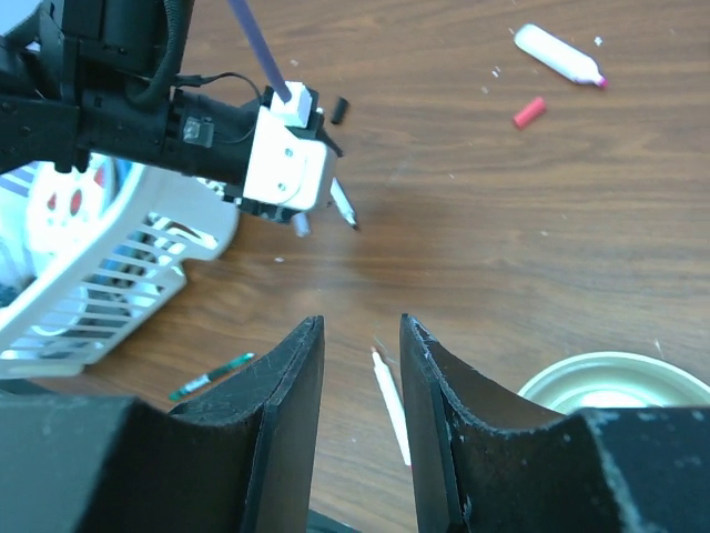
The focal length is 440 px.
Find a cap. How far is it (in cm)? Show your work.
Position in the image: (536, 108)
Edge pixels: (516, 123), (543, 101)
Span in the image = √((543 − 516)² + (123 − 101)²) = 35 px
True span ≈ 3.1 cm
Distance from the camera = focal length × true span ÷ span in the image = 440 × 3.1 ÷ 35 = 39.0 cm
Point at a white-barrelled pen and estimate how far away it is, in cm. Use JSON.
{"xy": [385, 382], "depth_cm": 39.6}
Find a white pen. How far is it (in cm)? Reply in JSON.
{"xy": [341, 200], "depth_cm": 47.4}
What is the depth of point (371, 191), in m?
0.47
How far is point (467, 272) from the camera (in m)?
0.40
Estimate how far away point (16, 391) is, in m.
0.63
